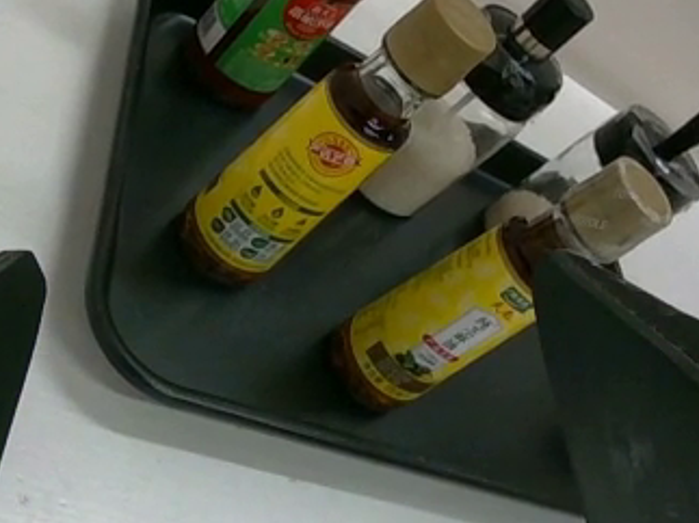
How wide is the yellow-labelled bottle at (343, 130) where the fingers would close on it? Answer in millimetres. 36 millimetres.
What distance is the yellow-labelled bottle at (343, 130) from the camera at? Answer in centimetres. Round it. 29 centimetres.
